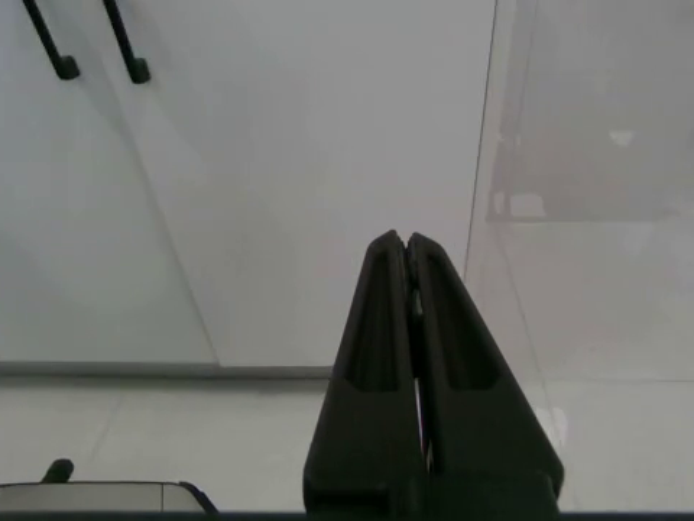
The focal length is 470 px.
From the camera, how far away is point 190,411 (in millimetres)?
839

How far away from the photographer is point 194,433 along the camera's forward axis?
81.0 cm

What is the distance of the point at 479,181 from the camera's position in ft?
1.741

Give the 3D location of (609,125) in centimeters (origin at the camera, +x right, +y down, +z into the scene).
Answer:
(62.1, -31.9, 106.4)

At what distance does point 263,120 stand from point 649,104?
96.6cm

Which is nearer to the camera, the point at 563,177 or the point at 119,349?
the point at 119,349

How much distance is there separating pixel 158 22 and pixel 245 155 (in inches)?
5.84

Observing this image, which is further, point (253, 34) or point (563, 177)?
point (563, 177)

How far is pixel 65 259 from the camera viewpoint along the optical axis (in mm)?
670

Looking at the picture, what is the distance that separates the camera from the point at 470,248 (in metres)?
0.595

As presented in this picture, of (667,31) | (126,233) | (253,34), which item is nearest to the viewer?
(253,34)

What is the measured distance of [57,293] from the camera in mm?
720

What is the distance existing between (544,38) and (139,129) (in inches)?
32.83

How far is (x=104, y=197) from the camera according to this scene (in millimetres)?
596

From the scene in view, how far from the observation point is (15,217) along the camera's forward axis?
0.630 metres

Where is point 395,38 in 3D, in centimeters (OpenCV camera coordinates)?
(4.6, -21.0, 43.9)

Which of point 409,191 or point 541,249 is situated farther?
point 541,249

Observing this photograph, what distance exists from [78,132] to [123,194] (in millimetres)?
88

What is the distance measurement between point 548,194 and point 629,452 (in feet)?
2.277

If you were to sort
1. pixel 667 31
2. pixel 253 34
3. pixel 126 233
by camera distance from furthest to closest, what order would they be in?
pixel 667 31
pixel 126 233
pixel 253 34

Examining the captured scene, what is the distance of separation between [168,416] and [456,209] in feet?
2.051

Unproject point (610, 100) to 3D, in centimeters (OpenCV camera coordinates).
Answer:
(60.2, -36.4, 102.5)

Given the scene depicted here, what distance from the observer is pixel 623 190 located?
1.178 metres
